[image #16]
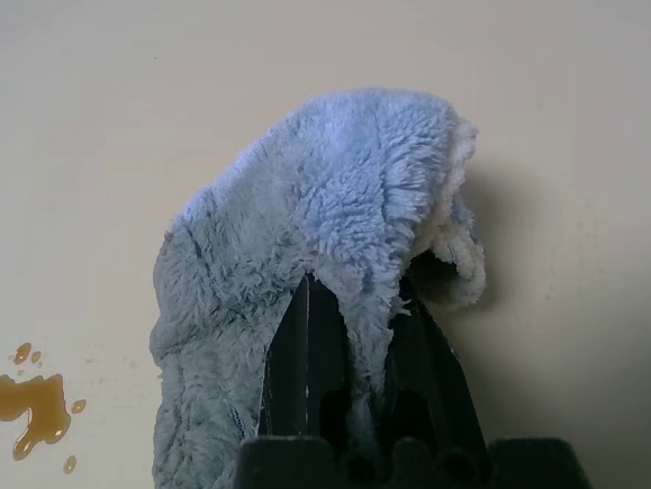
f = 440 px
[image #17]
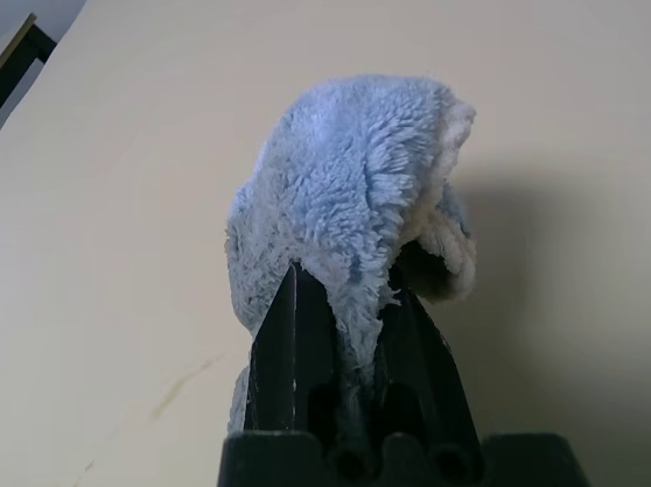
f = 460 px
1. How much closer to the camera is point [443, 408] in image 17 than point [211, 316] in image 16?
0.043 m
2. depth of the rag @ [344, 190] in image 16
0.102 m
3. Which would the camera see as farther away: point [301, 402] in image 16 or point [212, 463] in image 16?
Point [212, 463] in image 16
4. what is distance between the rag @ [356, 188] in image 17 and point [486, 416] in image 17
0.086 m
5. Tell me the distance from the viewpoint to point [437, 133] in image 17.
0.101 m
